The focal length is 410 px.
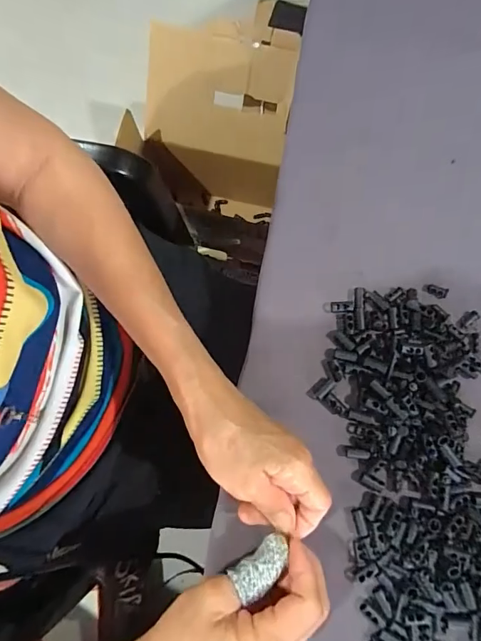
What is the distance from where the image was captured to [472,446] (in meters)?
0.315

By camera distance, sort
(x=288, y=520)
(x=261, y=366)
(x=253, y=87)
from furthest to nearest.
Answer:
(x=253, y=87) → (x=261, y=366) → (x=288, y=520)

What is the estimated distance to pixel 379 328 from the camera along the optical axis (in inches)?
13.10

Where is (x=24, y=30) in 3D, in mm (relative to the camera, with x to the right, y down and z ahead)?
(-464, -630, 904)

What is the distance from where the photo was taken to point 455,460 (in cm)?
30.5

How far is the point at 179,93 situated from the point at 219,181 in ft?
0.564

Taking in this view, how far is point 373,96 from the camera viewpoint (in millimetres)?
492

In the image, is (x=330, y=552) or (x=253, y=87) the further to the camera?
(x=253, y=87)

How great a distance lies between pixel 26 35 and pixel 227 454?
3.496 feet

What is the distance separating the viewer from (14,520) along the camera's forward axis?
0.347m

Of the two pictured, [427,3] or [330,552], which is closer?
[330,552]

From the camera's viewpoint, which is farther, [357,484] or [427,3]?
[427,3]

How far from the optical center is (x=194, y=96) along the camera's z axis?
0.758 m

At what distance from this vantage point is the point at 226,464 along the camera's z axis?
0.253 meters

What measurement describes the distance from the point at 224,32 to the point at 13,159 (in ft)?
1.929

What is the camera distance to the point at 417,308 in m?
0.332

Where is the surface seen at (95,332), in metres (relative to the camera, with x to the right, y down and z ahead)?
(-0.115, 0.009, 0.340)

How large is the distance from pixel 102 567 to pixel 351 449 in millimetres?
304

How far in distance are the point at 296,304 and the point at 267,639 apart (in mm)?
227

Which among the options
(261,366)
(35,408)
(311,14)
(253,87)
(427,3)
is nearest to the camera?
(35,408)

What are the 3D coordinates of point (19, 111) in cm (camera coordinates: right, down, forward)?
(-14.0, -13.5, 26.9)

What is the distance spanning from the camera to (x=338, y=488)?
32.4 centimetres

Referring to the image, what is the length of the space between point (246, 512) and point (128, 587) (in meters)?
0.250
